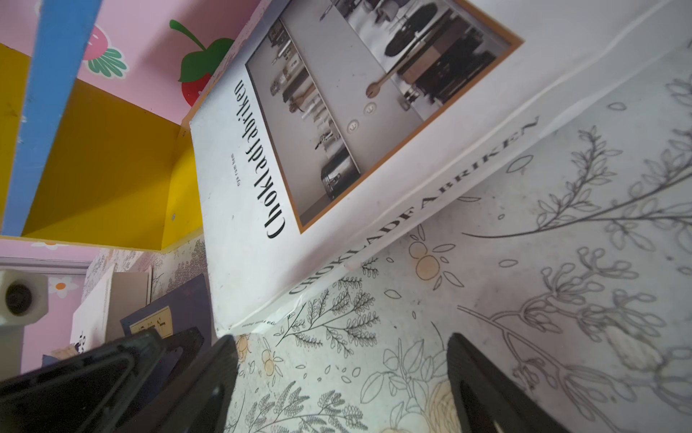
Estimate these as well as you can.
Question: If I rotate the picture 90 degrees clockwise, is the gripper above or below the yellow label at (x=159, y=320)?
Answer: below

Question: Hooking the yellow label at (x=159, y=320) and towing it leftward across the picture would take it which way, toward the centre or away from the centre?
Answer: away from the centre

